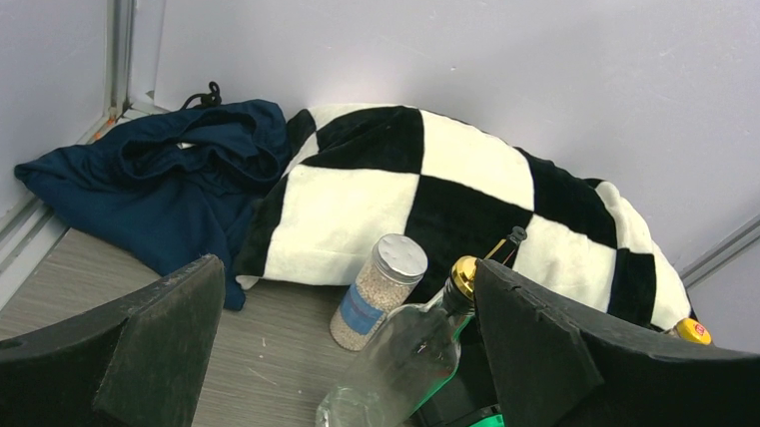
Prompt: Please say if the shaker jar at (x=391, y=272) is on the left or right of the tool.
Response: right

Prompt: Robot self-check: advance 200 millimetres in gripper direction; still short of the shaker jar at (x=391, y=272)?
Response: no

